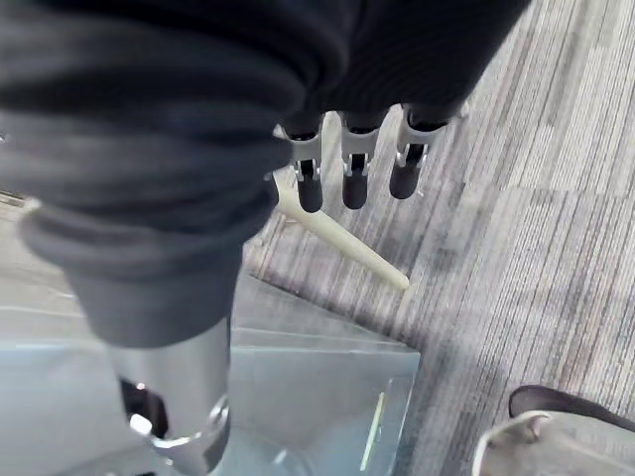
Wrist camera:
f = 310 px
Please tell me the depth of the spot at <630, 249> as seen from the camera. 43.0 cm.
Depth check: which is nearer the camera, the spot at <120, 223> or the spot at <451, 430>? The spot at <120, 223>.
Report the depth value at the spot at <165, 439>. 6.9 cm.
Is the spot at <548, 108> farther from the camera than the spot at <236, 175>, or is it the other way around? The spot at <548, 108>.
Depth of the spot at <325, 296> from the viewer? 65.9 cm.
